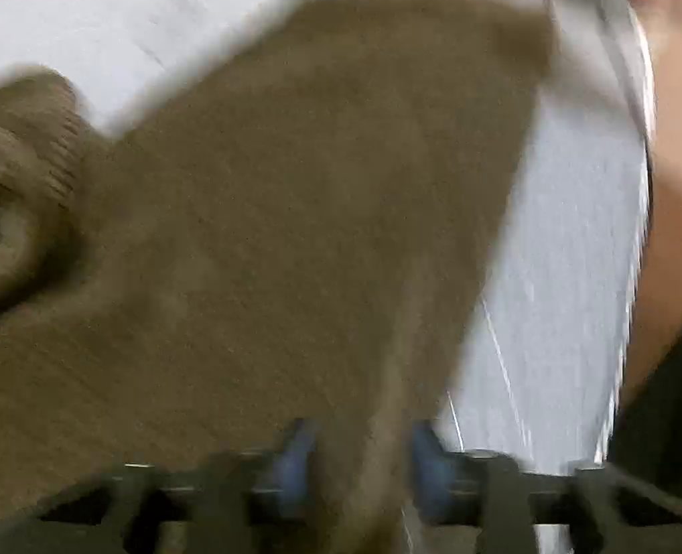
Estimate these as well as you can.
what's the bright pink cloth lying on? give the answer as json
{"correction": "the cloth is brown, not bright pink", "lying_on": "a pale grey surface"}
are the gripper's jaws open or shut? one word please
open
Tell me: pixel [438, 311] or pixel [299, 52], which is nearer the camera?
pixel [438, 311]
At what distance from the camera does the spot near [568, 278] appear? Answer in centimeters. Roughly is fine. Digits only.
31
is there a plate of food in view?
no, no plate or food
